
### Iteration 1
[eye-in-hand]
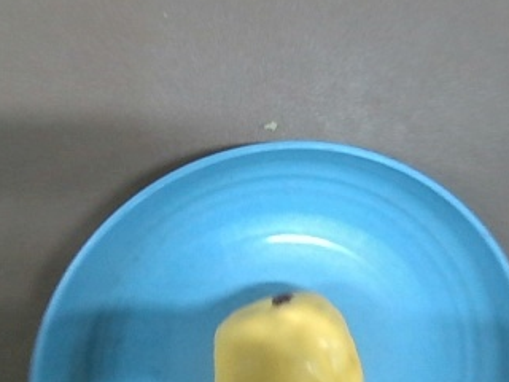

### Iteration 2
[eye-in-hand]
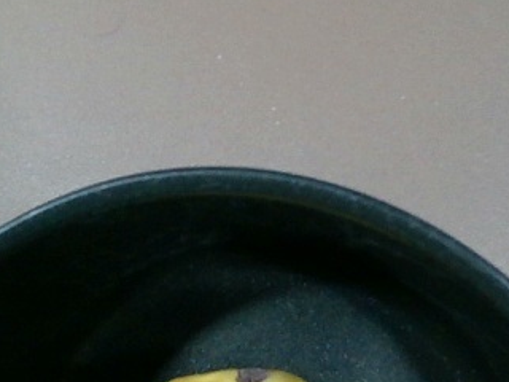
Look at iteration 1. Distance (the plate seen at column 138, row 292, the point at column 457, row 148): 14.1 centimeters
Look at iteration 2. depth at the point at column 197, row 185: 12.4 centimeters
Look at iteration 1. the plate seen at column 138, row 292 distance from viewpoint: 23.8 centimeters
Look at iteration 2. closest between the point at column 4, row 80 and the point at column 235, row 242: the point at column 235, row 242
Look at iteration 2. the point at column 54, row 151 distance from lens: 22.7 centimeters
